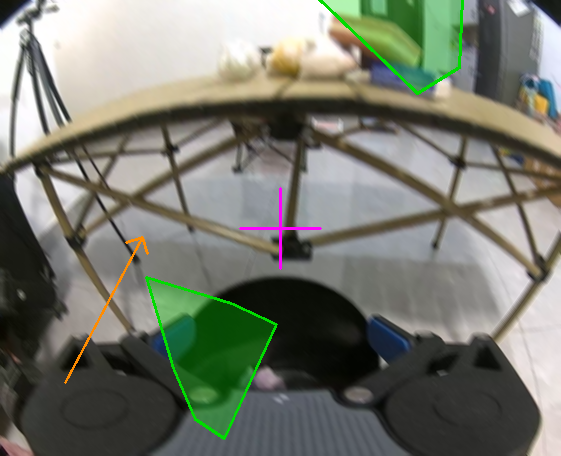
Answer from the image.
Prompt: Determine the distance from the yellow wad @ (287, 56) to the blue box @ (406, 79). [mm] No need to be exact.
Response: around 151 mm

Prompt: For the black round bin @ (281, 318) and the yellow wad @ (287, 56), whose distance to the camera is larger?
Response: the black round bin

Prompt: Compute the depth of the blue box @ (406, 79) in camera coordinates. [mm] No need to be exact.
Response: around 209 mm

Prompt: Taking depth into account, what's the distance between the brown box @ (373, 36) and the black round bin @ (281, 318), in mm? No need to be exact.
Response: around 371 mm

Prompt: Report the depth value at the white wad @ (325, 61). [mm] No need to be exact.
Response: around 226 mm

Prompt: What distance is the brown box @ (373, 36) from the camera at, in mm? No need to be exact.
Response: around 192 mm

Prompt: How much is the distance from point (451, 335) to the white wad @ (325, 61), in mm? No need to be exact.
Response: around 625 mm

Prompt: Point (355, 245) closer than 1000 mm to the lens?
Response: yes

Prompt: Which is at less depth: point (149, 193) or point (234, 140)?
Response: point (234, 140)

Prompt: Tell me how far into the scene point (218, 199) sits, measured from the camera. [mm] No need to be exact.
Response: around 1045 mm

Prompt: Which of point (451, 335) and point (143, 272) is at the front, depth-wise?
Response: point (451, 335)

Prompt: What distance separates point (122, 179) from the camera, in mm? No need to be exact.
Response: around 1372 mm

